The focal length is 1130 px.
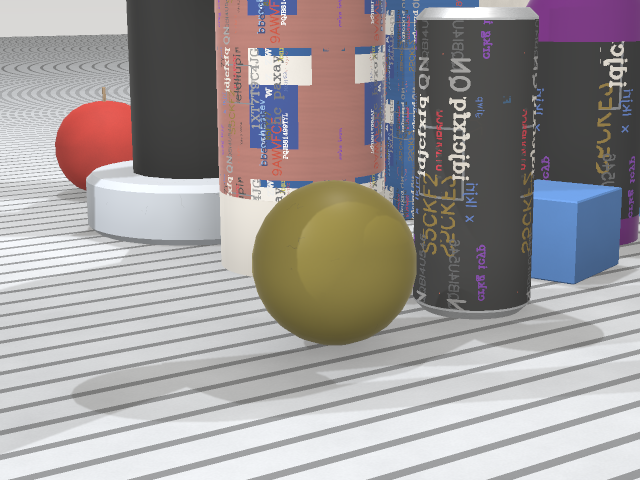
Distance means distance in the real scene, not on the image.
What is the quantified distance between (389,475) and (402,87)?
40.9 centimetres

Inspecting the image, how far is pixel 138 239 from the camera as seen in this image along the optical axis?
65.6 centimetres

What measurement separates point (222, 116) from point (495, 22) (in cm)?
16.8

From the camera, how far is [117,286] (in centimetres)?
56.0

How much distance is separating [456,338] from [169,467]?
166mm

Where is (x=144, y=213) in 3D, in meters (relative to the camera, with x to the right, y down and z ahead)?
(-0.101, -0.015, 0.650)

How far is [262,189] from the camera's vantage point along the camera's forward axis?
56.4 cm

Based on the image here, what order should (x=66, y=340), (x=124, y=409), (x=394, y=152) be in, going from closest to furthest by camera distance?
(x=124, y=409) → (x=66, y=340) → (x=394, y=152)

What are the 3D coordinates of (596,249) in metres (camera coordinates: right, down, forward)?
(0.140, 0.005, 0.571)

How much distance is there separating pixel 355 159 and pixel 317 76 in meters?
0.047

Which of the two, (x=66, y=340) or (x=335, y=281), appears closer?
(x=335, y=281)

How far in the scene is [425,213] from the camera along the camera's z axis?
49.6cm

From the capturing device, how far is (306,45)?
21.48 inches

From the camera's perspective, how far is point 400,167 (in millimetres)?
719

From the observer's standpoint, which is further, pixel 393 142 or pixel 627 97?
pixel 393 142

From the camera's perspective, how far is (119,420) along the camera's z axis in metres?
0.379

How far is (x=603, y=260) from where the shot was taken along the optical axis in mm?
580
